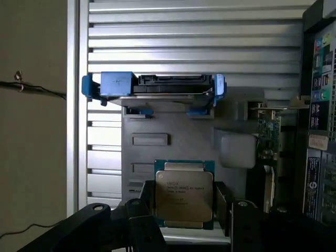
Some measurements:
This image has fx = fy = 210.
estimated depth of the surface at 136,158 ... 0.316 metres
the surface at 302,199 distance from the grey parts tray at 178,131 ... 0.198 metres
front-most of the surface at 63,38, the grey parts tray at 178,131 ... the grey parts tray at 178,131
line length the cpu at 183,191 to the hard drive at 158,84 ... 0.085 metres
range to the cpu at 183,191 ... 0.137 metres
